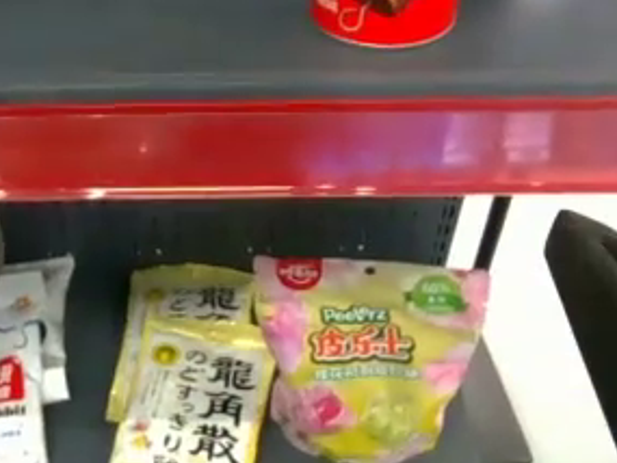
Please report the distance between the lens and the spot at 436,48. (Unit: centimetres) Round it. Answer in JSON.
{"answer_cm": 32}
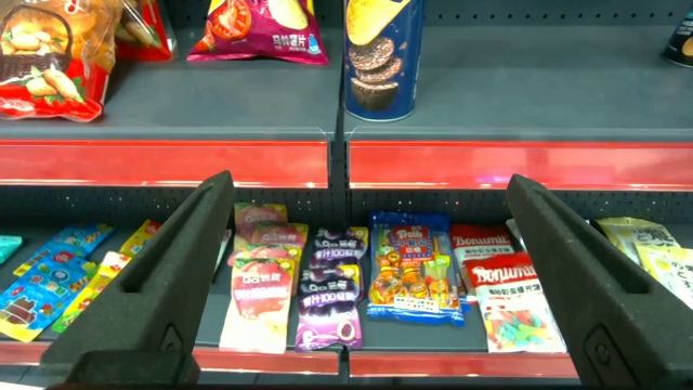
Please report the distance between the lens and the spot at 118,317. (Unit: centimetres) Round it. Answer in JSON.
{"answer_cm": 7}
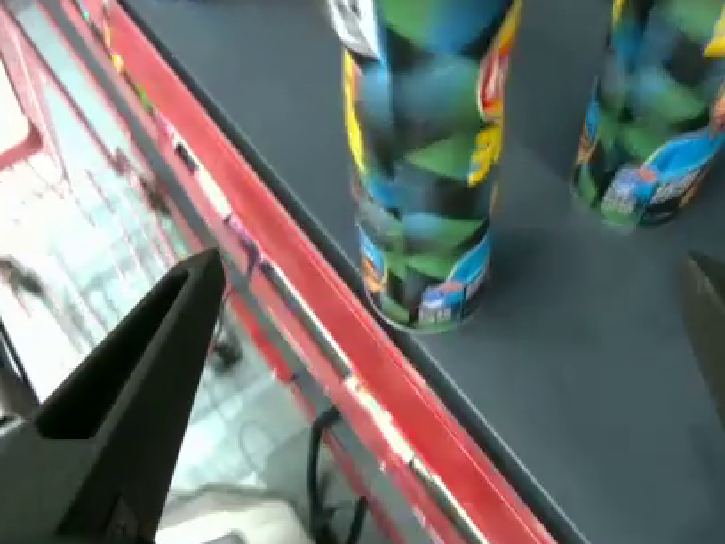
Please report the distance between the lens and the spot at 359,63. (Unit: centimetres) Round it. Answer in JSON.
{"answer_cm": 17}
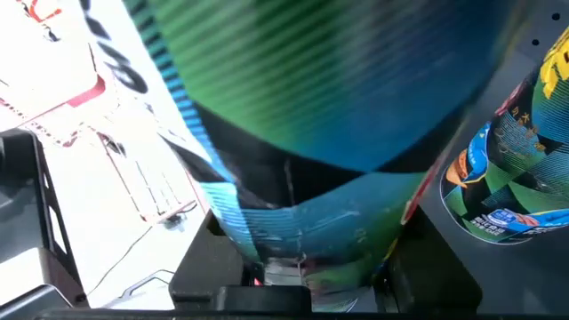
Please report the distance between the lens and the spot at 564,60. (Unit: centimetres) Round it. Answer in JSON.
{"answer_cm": 10}
